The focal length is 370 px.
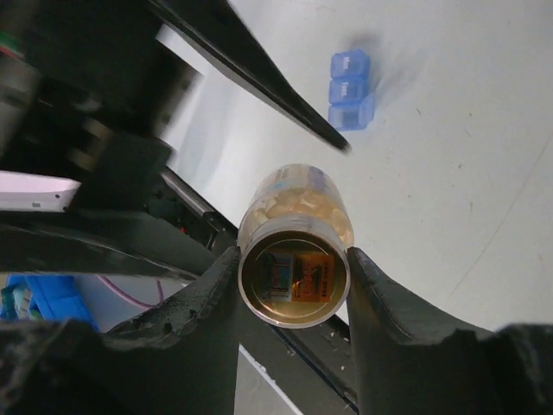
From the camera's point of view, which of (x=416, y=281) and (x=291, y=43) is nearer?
(x=416, y=281)

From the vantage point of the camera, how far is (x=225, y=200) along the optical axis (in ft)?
1.826

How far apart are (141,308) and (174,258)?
58.4cm

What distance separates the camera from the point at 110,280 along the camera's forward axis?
0.770 m

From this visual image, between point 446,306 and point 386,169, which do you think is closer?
point 446,306

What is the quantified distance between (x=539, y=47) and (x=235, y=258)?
0.338 metres

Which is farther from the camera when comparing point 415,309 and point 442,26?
point 442,26

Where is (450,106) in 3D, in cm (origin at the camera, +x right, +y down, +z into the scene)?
(17.1, -9.9, 35.4)

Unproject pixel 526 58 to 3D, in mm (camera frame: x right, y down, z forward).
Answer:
(221, -132, 313)

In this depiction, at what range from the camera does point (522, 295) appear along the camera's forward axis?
314 mm

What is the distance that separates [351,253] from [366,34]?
0.363 meters

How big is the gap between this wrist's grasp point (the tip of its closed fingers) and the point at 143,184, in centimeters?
9.0

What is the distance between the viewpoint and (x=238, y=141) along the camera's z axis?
54.0cm

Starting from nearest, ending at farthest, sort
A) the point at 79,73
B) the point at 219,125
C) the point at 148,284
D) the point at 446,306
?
the point at 79,73, the point at 446,306, the point at 219,125, the point at 148,284

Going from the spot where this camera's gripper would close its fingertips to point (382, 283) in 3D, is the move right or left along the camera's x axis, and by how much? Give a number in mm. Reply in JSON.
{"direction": "right", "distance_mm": 20}

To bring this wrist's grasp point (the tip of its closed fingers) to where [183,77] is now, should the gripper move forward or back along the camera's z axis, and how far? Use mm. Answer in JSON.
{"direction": "forward", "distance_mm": 36}

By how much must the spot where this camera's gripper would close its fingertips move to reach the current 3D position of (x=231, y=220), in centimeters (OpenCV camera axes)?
(-7.4, 0.1, 40.0)

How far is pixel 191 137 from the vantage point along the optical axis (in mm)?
609

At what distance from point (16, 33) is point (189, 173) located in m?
0.502

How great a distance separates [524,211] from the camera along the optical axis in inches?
12.34

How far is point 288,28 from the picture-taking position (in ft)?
1.588

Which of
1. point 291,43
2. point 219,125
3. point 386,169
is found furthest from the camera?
point 219,125

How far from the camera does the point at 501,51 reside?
326 mm

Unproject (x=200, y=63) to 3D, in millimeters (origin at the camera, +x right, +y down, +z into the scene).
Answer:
(-119, -227, 594)

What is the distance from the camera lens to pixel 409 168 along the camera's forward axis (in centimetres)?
38.0

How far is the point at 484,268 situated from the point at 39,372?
0.371 meters

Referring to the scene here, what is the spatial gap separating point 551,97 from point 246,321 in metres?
0.350
